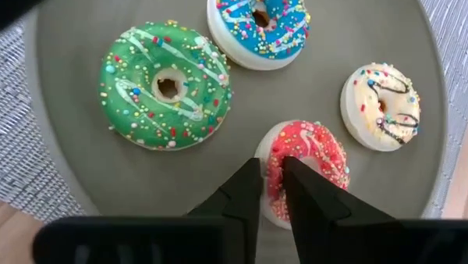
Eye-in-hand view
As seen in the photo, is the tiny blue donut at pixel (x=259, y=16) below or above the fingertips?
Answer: above
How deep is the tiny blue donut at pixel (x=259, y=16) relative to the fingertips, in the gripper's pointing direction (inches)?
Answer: 1.4 in
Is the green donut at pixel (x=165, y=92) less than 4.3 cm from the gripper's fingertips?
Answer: no
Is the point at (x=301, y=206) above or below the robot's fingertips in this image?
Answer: below
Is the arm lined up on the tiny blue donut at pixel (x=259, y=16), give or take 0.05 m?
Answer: no
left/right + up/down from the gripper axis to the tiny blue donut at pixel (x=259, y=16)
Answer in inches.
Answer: 0.3 in left / 2.5 in up
